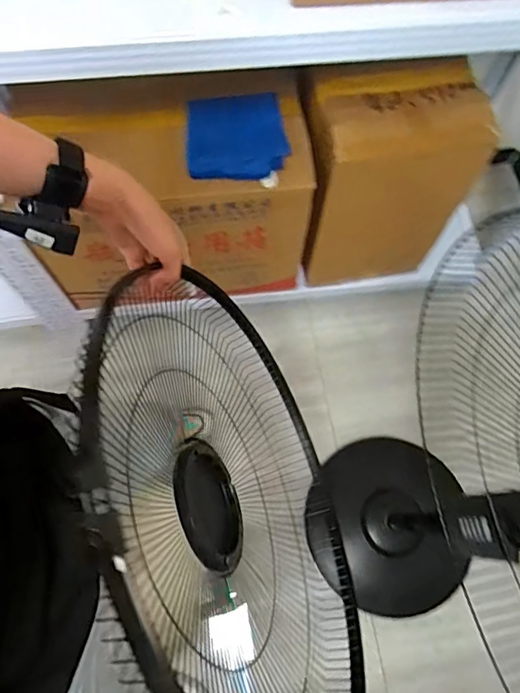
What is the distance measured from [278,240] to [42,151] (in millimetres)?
757

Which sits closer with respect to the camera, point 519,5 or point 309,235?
point 519,5

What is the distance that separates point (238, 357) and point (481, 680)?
1.084 meters

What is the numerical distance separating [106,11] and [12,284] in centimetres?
66.4

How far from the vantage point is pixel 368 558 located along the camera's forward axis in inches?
51.32

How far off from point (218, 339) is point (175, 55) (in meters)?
0.375

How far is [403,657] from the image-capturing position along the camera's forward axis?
128.6 cm

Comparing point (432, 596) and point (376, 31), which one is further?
point (432, 596)

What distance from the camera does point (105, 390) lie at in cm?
42.4

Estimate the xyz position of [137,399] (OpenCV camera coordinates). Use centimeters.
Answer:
(-11.6, 4.9, 47.9)

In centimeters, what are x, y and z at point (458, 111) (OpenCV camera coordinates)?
(36.1, -42.9, 90.8)

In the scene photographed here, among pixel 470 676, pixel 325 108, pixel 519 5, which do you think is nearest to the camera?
pixel 519 5

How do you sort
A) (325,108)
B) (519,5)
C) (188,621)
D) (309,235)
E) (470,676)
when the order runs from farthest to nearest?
(470,676)
(309,235)
(325,108)
(519,5)
(188,621)

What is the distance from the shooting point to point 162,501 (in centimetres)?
46.3

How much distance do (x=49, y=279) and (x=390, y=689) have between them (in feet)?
4.218

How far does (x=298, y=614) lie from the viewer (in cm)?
61.9

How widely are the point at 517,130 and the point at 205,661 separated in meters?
1.517

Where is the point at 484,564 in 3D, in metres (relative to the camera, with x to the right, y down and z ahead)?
(0.464, 0.449, 1.078)

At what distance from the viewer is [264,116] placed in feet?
3.181

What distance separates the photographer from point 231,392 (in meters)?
0.699

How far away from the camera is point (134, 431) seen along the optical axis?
1.495ft

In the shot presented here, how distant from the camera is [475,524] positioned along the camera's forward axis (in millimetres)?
750

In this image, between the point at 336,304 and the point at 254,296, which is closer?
the point at 254,296
